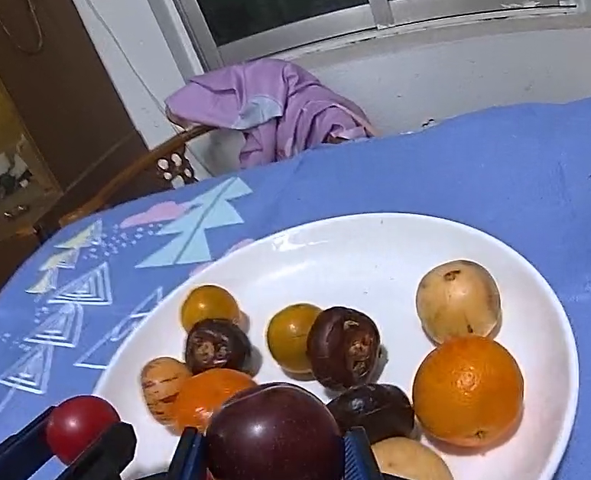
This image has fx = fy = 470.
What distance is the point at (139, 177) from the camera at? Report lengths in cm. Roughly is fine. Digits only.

112

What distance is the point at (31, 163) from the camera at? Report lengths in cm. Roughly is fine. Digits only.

113

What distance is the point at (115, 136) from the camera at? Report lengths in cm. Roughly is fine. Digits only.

133

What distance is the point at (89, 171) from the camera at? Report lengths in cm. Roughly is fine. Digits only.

118

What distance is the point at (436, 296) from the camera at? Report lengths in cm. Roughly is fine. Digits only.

22

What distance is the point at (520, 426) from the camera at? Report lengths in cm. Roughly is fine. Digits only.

18

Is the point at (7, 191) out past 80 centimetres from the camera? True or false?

true

